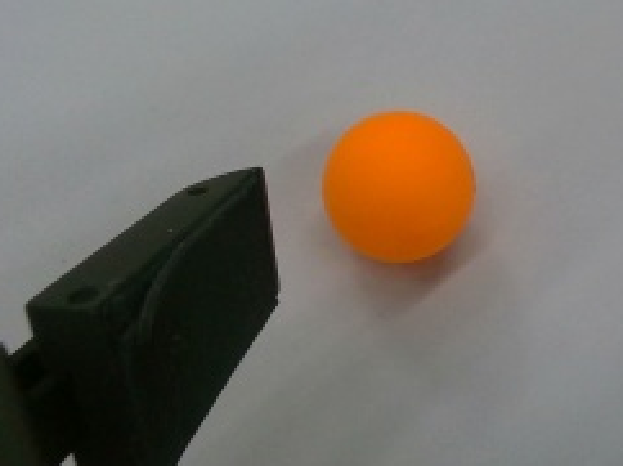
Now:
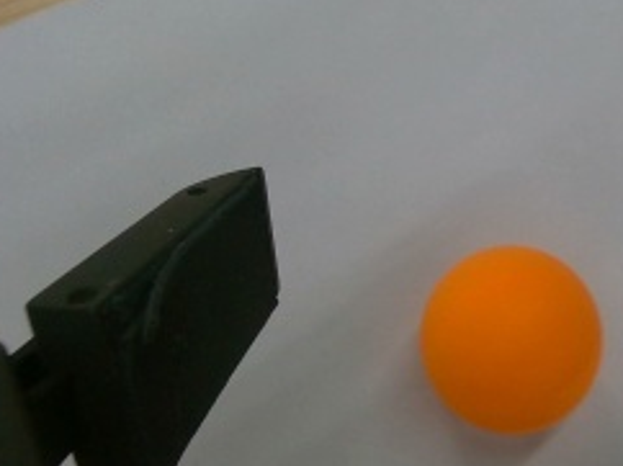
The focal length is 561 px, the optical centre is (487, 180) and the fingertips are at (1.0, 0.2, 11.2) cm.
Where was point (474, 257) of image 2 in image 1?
[371, 123]
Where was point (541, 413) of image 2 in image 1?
[429, 243]
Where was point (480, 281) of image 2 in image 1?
[372, 135]
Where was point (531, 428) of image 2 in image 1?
[418, 256]
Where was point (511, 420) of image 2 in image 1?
[400, 247]
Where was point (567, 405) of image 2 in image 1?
[450, 237]
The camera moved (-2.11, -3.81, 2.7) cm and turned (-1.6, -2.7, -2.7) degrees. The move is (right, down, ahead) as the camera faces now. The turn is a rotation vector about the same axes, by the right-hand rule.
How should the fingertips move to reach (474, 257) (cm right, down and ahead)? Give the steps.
In image 1: (371, 123)
Lens distortion: small
With the camera's turn undone = (371, 123) rotated by (1.6, 2.7, 2.7) degrees = (401, 103)
Parallax in y = 103 - 257 = -154 px
Pixels from centre = 103 - 180 = -77 px
Depth = (focal length · move down - pixels from centre · move ahead) / parallax = (561 · (-3.81) - (-77) · 2.7) / (-154) = (-2137.41 - (-207.9)) / (-154) = -1929.51 / (-154) = 12.5 cm
Right of the camera = (x - centre x) · depth / focal length = (474 - 487) · 12.5 / 561 = -0.3 cm
Down from the camera = (y - centre y) · depth / focal length = (257 - 180) · 12.5 / 561 = 1.7 cm
From the fingertips = (right, down, depth) - fingertips = (-0.3, 1.7, 12.5) - (1.0, 0.2, 11.2) = (-1.3, 1.5, 1.3) cm
Is that point where the fingertips would close? no
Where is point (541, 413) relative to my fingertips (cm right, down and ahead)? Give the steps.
In image 1: (429, 243)
Lens distortion: small
With the camera's turn undone = (429, 243) rotated by (1.6, 2.7, 2.7) degrees = (453, 225)
Parallax in y = 225 - 413 = -188 px
Pixels from centre = 225 - 180 = 45 px
Depth = (focal length · move down - pixels from centre · move ahead) / parallax = (561 · (-3.81) - 45 · 2.7) / (-188) = (-2137.41 - 121.5) / (-188) = -2258.91 / (-188) = 12.0 cm
Right of the camera = (x - centre x) · depth / focal length = (541 - 487) · 12.0 / 561 = 1.2 cm
Down from the camera = (y - centre y) · depth / focal length = (413 - 180) · 12.0 / 561 = 5.0 cm
From the fingertips = (right, down, depth) - fingertips = (1.2, 5.0, 12.0) - (1.0, 0.2, 11.2) = (0.2, 4.8, 0.8) cm
Is that point where the fingertips would close? no
